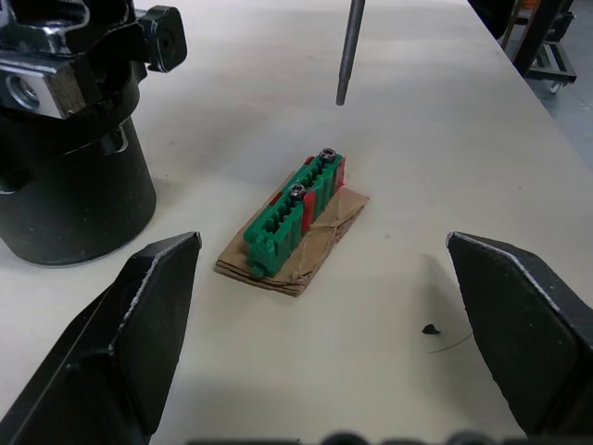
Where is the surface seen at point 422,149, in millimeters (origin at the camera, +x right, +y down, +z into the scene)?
(53, -29, 152)

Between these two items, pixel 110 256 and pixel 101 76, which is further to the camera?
pixel 110 256

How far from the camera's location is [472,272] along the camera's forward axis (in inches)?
3.47

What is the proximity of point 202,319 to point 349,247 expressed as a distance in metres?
0.049

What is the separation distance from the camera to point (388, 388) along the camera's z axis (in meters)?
0.084

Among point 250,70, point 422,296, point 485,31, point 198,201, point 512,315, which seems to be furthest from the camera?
point 485,31

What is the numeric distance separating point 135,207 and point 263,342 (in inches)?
2.24

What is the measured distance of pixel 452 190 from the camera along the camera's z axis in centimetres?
13.4

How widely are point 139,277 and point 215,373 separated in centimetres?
3.2

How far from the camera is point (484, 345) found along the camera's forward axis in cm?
8.2

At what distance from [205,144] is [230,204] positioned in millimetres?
40

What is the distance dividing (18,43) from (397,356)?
0.103 m

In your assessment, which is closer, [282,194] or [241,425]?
[241,425]

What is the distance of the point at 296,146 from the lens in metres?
0.153

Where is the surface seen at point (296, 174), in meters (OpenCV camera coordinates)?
(0.000, -0.015, 0.123)

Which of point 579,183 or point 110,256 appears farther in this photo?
point 579,183

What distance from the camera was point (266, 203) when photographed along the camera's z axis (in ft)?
0.414

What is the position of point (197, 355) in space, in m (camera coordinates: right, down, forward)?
(-0.024, 0.033, 0.089)

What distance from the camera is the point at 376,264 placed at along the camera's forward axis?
110mm

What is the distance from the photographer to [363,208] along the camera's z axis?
0.127 m

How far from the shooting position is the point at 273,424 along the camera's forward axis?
3.07 inches

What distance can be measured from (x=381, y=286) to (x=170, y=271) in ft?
0.189

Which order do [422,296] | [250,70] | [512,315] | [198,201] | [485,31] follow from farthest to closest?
[485,31] → [250,70] → [198,201] → [422,296] → [512,315]
